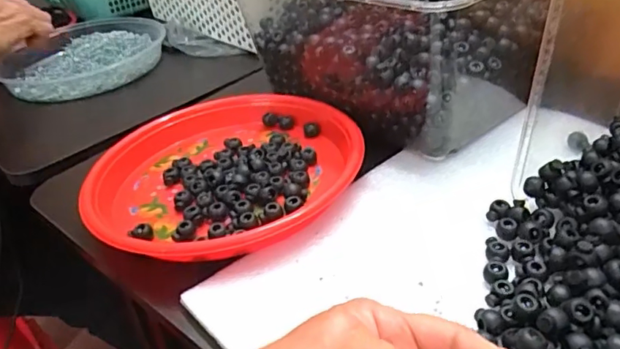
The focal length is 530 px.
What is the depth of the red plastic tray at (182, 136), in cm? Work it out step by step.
Opposite edges: (84, 225), (362, 133)
Real size ~ 25.8 cm
Size in pixels = sqrt((362 - 84)**2 + (225 - 133)**2) = 293 px
Distance = focal length * real size / size in pixels = 530 * 25.8 / 293 = 46.7 cm
